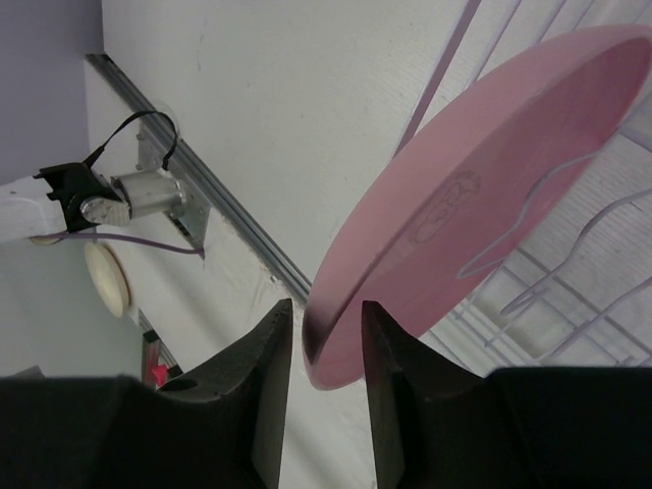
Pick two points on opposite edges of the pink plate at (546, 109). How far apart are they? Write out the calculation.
Real size ≈ 14.2 cm
Opposite edges: (308, 367), (609, 26)
Apparent size = √((609 − 308)² + (367 − 26)²) = 455 px
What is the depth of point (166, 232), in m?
0.69
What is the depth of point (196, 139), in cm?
52.7
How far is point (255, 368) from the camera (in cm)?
8.4
